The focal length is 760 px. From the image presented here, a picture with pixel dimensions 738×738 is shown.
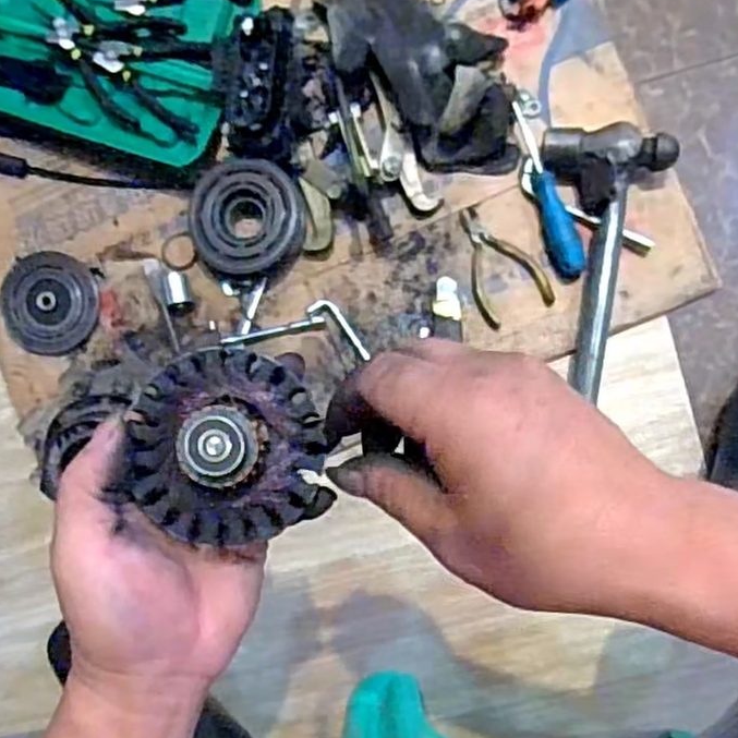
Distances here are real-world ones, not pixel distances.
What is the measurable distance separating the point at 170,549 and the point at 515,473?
0.150 meters

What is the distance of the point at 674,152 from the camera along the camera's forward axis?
2.445 ft

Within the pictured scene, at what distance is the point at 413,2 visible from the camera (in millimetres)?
792

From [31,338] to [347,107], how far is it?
39.8cm

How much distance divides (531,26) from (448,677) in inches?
25.62

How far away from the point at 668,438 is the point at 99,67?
26.90 inches

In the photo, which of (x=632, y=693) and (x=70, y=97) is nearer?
(x=632, y=693)

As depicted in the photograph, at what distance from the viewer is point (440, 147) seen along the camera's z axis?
76.9 cm

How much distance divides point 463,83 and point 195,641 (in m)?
0.607

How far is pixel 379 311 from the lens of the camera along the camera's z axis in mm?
775

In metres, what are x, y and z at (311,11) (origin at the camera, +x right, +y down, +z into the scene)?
(-0.061, -0.351, 0.820)

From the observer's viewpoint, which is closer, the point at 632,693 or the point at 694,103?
the point at 632,693

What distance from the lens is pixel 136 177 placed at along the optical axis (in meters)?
0.819

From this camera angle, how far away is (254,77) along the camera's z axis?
746 millimetres

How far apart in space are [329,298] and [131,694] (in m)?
0.541

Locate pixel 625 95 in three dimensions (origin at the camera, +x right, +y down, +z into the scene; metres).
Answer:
(0.248, -0.259, 0.798)

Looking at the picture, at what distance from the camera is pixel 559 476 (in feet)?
0.768

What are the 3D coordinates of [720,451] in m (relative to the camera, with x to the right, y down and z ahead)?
(0.319, 0.081, 0.703)

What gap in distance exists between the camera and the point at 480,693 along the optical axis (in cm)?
73.5

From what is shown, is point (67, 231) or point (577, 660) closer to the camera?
point (577, 660)

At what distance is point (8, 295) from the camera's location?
0.798 meters
